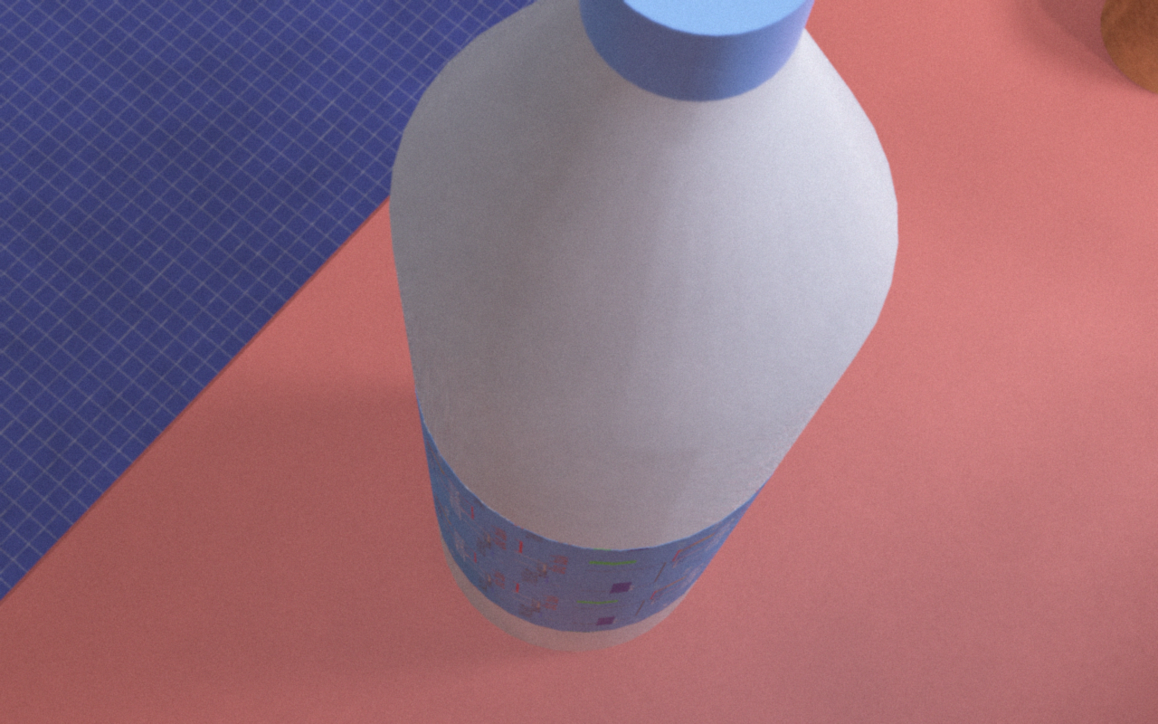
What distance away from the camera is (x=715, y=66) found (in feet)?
0.584

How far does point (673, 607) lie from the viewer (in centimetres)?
44.4

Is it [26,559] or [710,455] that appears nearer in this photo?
[710,455]

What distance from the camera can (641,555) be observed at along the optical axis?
1.039ft

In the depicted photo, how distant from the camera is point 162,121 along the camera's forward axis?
4.990 feet

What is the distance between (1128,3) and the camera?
1.693ft

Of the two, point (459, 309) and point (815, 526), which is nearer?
point (459, 309)

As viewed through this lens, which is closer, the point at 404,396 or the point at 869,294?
the point at 869,294

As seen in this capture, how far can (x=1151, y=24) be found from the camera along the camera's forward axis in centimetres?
50.8

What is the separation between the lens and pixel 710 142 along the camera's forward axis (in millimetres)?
195

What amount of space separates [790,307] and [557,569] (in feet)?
0.432

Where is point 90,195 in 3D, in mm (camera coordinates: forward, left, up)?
(1489, 501, 171)

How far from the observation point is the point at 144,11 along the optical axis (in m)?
1.563

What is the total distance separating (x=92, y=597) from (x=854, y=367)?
25.8 centimetres

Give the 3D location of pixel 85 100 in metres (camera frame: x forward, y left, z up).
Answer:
(1.524, 0.518, 0.274)

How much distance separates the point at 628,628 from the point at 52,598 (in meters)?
0.180

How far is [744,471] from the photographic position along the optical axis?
26.9 cm

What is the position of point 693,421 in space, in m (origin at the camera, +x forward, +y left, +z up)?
(0.232, -0.018, -0.009)

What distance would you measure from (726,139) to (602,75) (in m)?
0.019

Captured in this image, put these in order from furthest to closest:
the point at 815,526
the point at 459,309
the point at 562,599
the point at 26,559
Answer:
the point at 26,559, the point at 815,526, the point at 562,599, the point at 459,309

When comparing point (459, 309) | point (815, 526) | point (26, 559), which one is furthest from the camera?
point (26, 559)

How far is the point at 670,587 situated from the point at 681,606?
0.277ft

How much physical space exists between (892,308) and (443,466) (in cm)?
23.0
